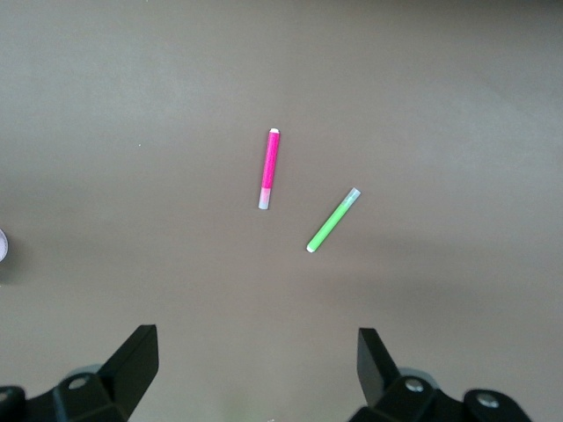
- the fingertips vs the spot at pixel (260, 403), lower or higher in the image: higher
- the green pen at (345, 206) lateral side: right
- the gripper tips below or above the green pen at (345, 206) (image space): below
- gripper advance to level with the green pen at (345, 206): 16.2 inches
